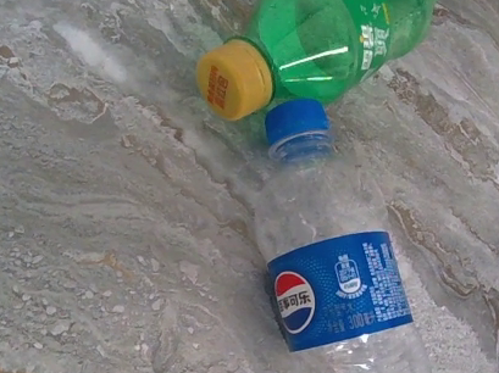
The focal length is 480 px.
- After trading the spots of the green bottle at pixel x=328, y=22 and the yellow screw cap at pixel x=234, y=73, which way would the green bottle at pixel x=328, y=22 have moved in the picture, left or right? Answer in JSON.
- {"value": "left"}
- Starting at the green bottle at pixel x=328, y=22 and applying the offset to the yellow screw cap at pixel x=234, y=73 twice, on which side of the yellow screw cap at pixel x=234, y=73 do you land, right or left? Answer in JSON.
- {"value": "left"}
